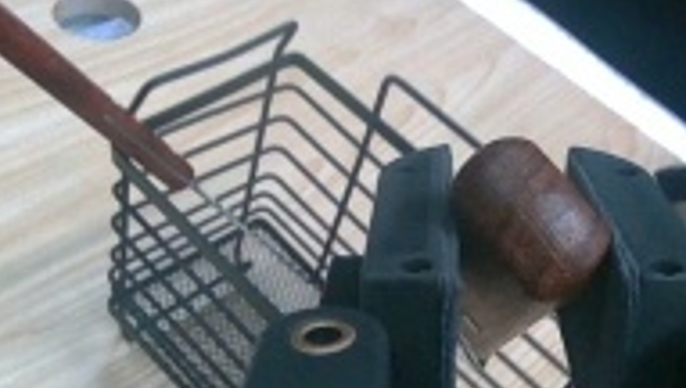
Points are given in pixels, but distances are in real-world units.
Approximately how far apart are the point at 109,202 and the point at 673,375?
1.154ft

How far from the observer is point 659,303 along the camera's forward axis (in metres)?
0.07

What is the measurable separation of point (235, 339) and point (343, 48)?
239 mm

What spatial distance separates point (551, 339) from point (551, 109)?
0.646 ft

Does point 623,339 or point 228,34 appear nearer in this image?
point 623,339

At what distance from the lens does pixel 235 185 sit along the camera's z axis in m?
0.42

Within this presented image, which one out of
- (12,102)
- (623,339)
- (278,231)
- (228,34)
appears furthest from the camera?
(228,34)

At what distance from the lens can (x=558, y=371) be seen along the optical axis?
14.92 inches

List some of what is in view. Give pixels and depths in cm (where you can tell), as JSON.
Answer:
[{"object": "wooden-handled utensil", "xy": [529, 220], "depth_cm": 8.3}, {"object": "black wire basket", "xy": [210, 246]}]

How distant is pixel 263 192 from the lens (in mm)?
398

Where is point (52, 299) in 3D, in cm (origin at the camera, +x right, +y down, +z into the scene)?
(-12.4, 4.6, 35.4)

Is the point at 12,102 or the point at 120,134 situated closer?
the point at 120,134

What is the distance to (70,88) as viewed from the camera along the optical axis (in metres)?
0.23

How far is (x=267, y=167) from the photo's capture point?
434 mm

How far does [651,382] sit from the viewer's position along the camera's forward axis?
0.248ft

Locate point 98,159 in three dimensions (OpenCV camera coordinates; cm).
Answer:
(-12.2, -1.7, 41.3)

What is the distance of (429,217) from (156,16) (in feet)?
1.47

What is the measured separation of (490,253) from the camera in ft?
0.29
